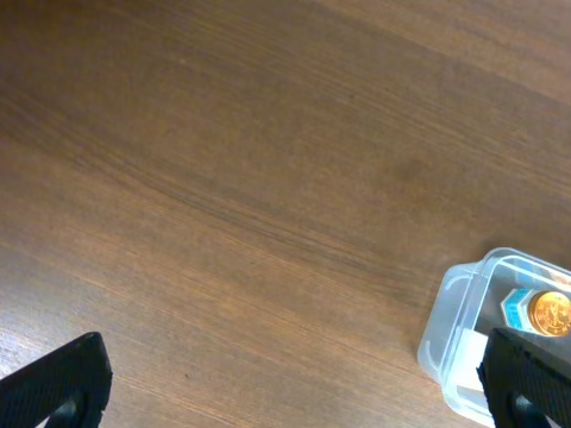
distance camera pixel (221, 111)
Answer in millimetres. The depth is 416 millimetres.
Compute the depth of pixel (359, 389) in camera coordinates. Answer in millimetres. Pixel (359, 389) sits about 375 millimetres away.
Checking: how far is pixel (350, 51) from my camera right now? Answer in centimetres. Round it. 43 centimetres or so.
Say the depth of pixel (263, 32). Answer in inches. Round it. The camera is 17 inches from pixel (263, 32).
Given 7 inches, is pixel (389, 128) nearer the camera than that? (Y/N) N
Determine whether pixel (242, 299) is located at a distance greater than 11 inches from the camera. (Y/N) Y
